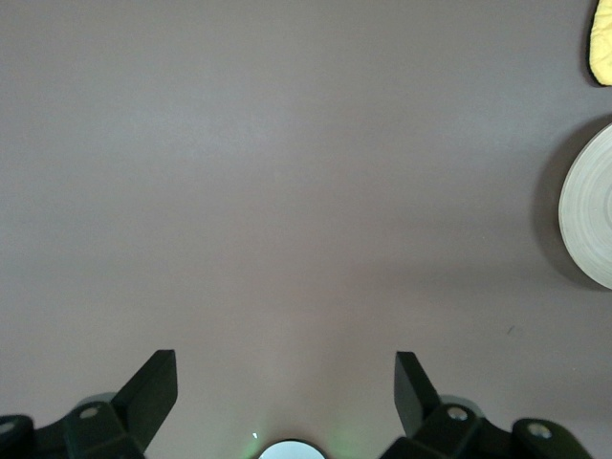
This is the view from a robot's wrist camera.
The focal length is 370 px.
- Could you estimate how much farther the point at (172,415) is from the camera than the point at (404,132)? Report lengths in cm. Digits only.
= 11.9
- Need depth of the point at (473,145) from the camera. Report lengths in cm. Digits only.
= 60.6
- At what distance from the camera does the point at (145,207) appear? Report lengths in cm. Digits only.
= 65.3
